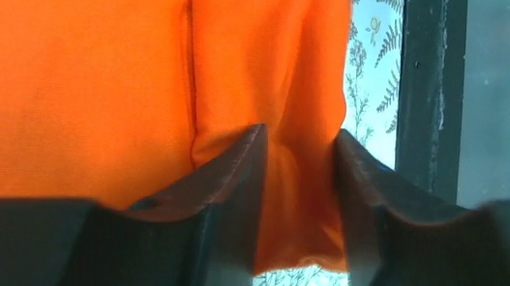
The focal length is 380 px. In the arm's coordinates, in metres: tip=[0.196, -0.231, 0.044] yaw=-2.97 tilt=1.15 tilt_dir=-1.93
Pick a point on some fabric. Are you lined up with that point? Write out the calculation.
Fabric: pixel (175, 14)
Spot straight below the gripper: (298, 136)
Gap right in the image ≈ -0.041 m
Gap up in the image ≈ 0.044 m
Image right, in the arm's axes = (cos(yaw), sin(yaw)) = (cos(-2.97), sin(-2.97)) = (-0.985, -0.171)
Image up, in the arm's axes = (-sin(yaw), cos(yaw)) = (0.171, -0.985)
Move = gap right * image right + gap up * image up = -0.041 * (-0.985, -0.171) + 0.044 * (0.171, -0.985) = (0.048, -0.036) m
Target = tip + move = (0.196, -0.231) + (0.048, -0.036) = (0.244, -0.267) m
Distance to move = sqrt(0.048^2 + (-0.036)^2) = 0.060 m
Lined up (within 0.02 m)? 0.060 >= 0.02, so no
